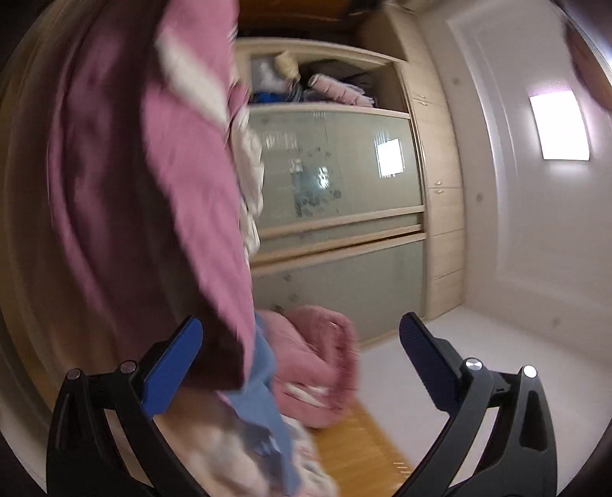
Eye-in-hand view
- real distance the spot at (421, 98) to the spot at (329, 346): 2.06 metres.
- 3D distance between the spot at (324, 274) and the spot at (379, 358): 0.80 metres.
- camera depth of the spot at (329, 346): 1.03 metres.
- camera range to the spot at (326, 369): 0.94 metres.
